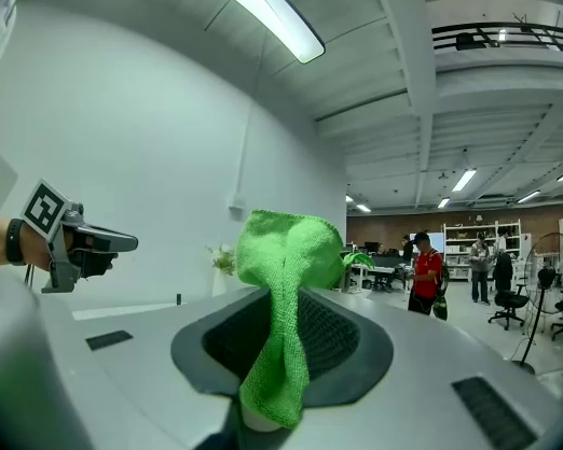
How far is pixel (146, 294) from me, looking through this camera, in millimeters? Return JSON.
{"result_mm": 629}
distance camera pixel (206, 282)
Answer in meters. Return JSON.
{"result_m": 0.868}
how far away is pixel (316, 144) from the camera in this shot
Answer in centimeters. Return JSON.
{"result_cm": 178.8}
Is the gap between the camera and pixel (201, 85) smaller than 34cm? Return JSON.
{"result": false}
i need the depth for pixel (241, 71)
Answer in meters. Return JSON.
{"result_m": 0.938}
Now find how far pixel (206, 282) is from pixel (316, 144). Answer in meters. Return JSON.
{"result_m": 1.800}
